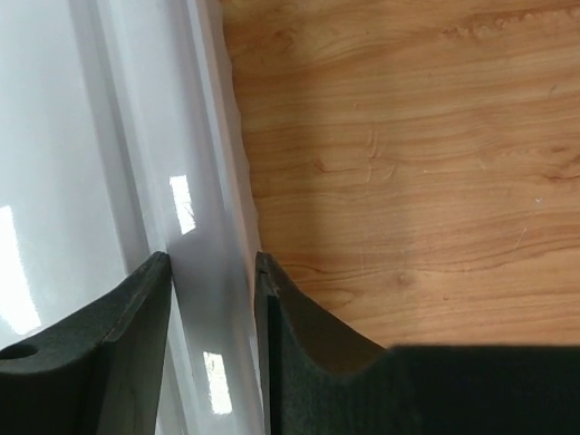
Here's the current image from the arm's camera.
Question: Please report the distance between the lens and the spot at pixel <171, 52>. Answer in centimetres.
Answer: Its depth is about 13.1 centimetres.

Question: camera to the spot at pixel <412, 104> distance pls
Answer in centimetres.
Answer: Its depth is about 27.3 centimetres.

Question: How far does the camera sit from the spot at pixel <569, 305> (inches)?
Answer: Around 11.2 inches.

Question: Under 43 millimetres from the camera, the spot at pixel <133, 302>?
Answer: No

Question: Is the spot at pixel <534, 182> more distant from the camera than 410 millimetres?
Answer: No

